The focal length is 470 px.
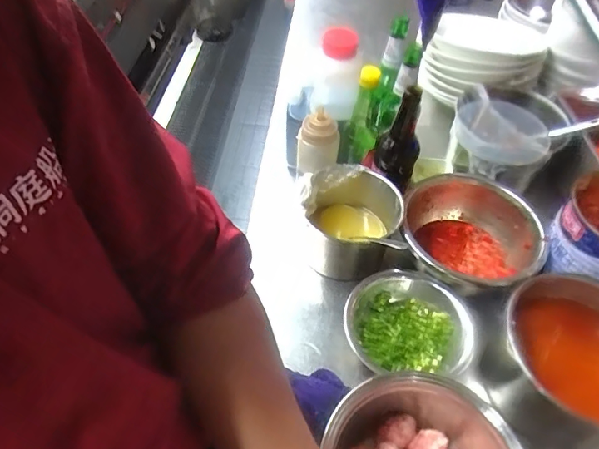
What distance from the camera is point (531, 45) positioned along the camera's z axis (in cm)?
100.9

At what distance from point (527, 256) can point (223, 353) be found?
54.5 centimetres

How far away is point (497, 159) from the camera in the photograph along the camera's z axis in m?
0.741

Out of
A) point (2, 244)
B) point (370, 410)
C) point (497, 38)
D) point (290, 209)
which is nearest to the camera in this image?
point (2, 244)

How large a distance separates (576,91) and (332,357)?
621mm

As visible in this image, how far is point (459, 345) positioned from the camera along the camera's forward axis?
0.646m

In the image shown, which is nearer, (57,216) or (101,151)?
(57,216)

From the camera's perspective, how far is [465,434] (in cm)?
57.3

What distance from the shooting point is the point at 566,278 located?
0.606 m

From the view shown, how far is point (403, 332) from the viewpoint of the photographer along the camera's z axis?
2.183ft

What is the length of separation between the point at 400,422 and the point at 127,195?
1.469 ft

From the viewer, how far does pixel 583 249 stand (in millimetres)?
620

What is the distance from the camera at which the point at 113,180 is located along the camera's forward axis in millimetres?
265

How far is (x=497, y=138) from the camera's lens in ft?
2.546

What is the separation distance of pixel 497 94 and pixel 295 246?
3.511 ft

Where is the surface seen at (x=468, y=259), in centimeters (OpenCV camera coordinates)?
(27.7, 5.8, 76.3)

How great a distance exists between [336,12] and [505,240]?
886 mm

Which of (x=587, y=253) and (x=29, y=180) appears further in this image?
(x=587, y=253)

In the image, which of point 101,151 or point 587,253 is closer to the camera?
point 101,151

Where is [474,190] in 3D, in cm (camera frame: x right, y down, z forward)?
(28.2, -5.4, 75.3)

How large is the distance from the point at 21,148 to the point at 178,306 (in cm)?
16.9

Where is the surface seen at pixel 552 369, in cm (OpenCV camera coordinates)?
(34.8, 20.0, 64.2)

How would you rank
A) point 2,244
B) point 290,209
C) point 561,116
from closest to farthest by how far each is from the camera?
point 2,244
point 561,116
point 290,209
